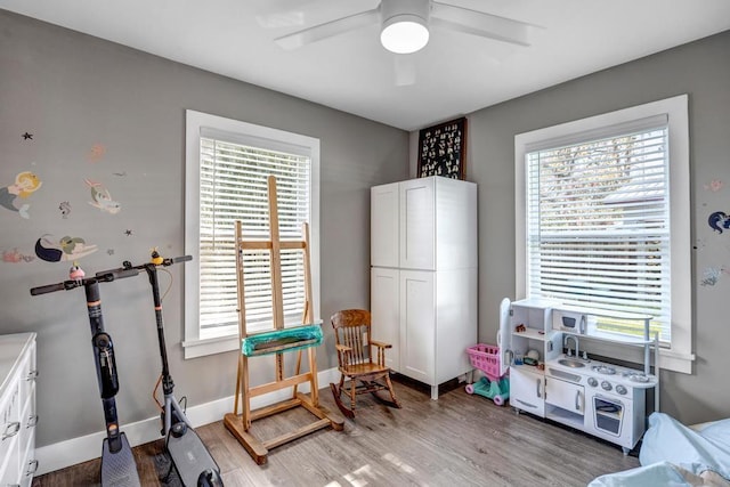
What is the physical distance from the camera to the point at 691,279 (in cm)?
245

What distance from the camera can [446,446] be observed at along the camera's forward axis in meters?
2.56

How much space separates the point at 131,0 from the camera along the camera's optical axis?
2.04 meters

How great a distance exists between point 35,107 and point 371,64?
222 cm

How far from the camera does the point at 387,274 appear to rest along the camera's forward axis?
3732 millimetres

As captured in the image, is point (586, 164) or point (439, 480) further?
point (586, 164)

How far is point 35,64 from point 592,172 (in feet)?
13.1

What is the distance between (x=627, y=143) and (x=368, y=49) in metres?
2.07

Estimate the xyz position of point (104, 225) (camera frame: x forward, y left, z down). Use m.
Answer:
(2.46, 1.77, -0.12)

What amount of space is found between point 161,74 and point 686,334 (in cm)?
415

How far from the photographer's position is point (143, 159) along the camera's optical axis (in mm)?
2600

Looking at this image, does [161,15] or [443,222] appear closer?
[161,15]

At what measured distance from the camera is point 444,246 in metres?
3.36

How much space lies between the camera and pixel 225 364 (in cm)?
297

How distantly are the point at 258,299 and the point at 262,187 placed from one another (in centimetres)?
98

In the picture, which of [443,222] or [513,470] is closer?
[513,470]

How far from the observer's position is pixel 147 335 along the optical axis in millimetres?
2604

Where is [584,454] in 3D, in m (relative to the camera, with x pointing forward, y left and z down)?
(2.44, -1.48, 1.43)

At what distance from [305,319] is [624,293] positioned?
253 cm

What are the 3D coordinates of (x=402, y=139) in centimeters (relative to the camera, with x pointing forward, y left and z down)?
(434, -45, -125)

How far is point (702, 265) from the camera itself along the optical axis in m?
2.42
